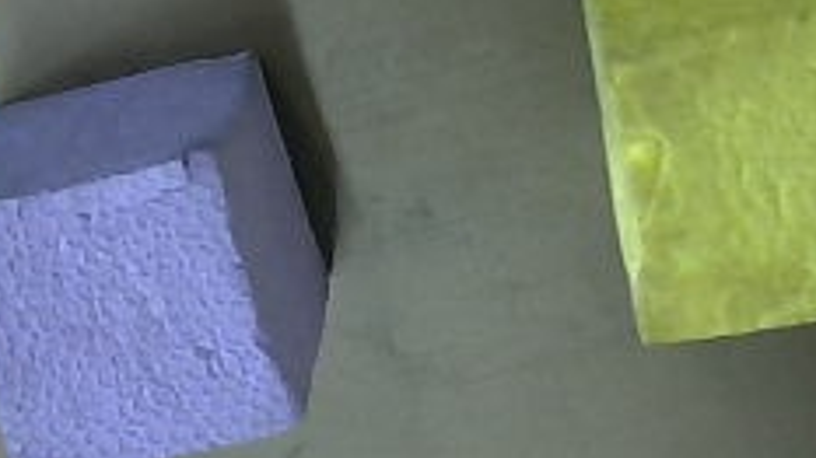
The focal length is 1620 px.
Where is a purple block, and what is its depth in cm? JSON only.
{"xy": [117, 242], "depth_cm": 29.5}
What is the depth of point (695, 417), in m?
0.38
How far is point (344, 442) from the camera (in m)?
0.38
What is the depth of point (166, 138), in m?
0.30
